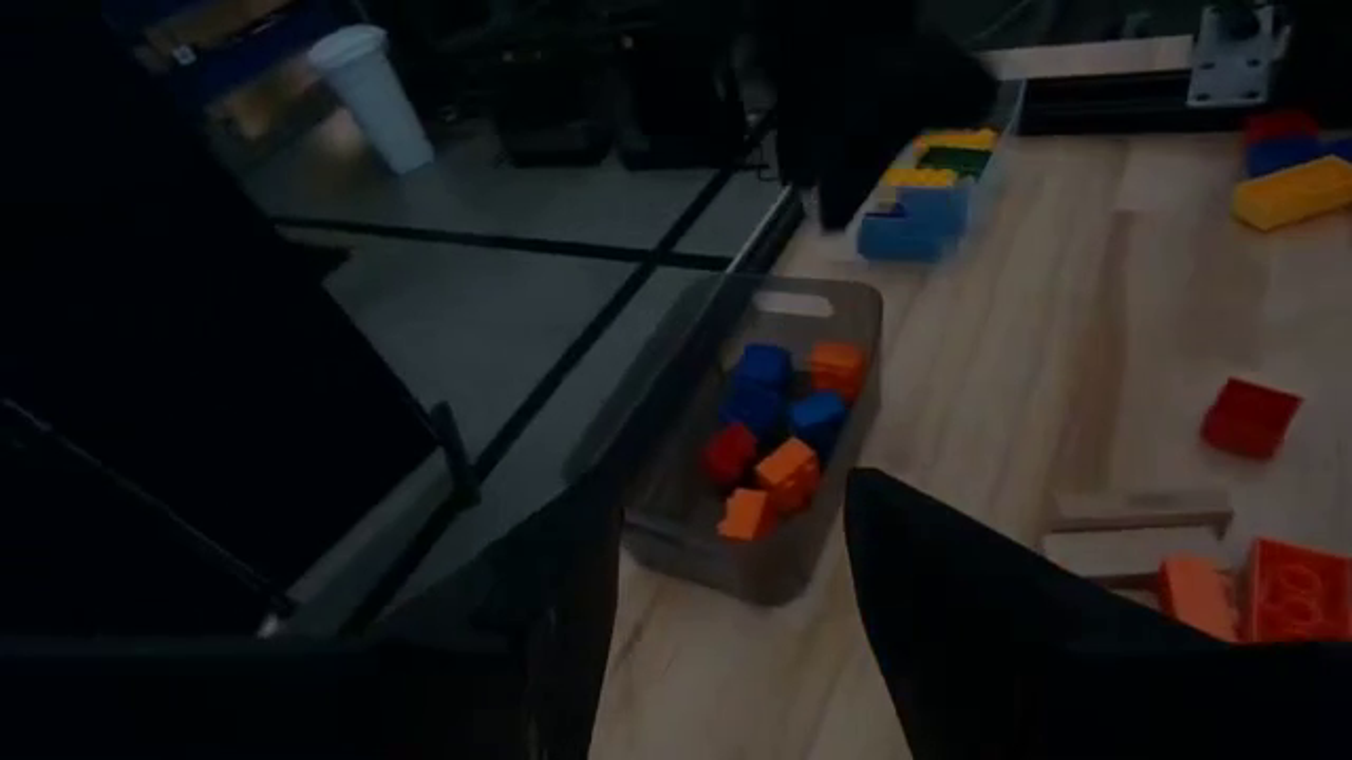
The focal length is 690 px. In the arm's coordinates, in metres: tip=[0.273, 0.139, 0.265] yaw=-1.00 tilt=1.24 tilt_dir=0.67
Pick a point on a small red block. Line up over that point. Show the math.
Small red block: pixel (729, 450)
Spot straight below the gripper: below the picture
Offset right in the picture: about -0.040 m
Offset up in the picture: about 0.228 m
Picture right, in the arm's axes = (cos(yaw), sin(yaw)) = (cos(-1.00), sin(-1.00)) = (0.540, -0.841)
Picture up, in the arm's axes = (-sin(yaw), cos(yaw)) = (0.841, 0.540)
Move = offset right * picture right + offset up * picture up = -0.040 * (0.540, -0.841) + 0.228 * (0.841, 0.540) = (0.170, 0.157) m
Target = tip + move = (0.273, 0.139) + (0.170, 0.157) = (0.443, 0.296) m
Length of the move = sqrt(0.170^2 + 0.157^2) = 0.231 m
Lined up to begin with (within 0.02 m)? 0.231 >= 0.02, so no
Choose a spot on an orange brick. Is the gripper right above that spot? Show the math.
Orange brick: pixel (1194, 583)
Spot straight below the gripper: below the picture
Offset right in the picture: about 0.160 m
Offset up in the picture: about 0.101 m
Picture right, in the arm's axes = (cos(yaw), sin(yaw)) = (cos(-1.00), sin(-1.00)) = (0.540, -0.841)
Picture up, in the arm's axes = (-sin(yaw), cos(yaw)) = (0.841, 0.540)
Move = offset right * picture right + offset up * picture up = 0.160 * (0.540, -0.841) + 0.101 * (0.841, 0.540) = (0.171, -0.080) m
Target = tip + move = (0.273, 0.139) + (0.171, -0.080) = (0.444, 0.059) m
Length of the move = sqrt(0.171^2 + (-0.080)^2) = 0.189 m
Lined up (within 0.02 m)? 0.189 >= 0.02, so no
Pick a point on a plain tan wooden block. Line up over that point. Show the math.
Plain tan wooden block: pixel (1124, 509)
Spot straight below the gripper: below the picture
Offset right in the picture: about 0.153 m
Offset up in the picture: about 0.148 m
Picture right, in the arm's axes = (cos(yaw), sin(yaw)) = (cos(-1.00), sin(-1.00)) = (0.540, -0.841)
Picture up, in the arm's axes = (-sin(yaw), cos(yaw)) = (0.841, 0.540)
Move = offset right * picture right + offset up * picture up = 0.153 * (0.540, -0.841) + 0.148 * (0.841, 0.540) = (0.207, -0.049) m
Target = tip + move = (0.273, 0.139) + (0.207, -0.049) = (0.480, 0.090) m
Length of the move = sqrt(0.207^2 + (-0.049)^2) = 0.213 m
Lined up to begin with (within 0.02 m)? 0.213 >= 0.02, so no
